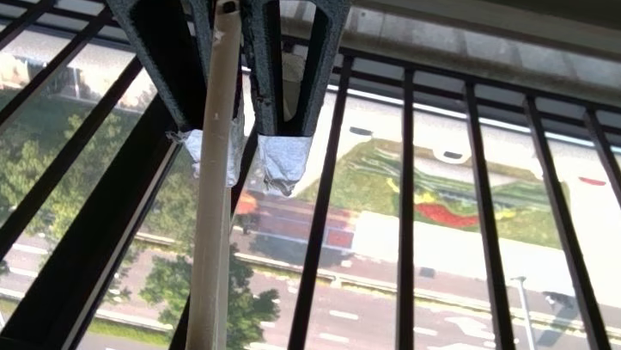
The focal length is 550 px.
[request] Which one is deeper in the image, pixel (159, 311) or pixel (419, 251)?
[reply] Pixel (419, 251).
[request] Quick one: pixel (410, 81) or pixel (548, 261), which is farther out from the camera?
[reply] Pixel (410, 81).
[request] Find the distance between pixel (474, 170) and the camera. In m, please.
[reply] 0.935 m.
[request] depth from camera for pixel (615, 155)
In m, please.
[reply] 1.111 m.
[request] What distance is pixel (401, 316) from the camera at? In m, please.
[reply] 0.695 m.
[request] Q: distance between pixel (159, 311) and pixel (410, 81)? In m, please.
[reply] 0.674 m.
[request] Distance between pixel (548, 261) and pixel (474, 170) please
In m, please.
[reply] 0.188 m.
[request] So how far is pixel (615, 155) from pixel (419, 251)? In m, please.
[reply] 0.567 m.
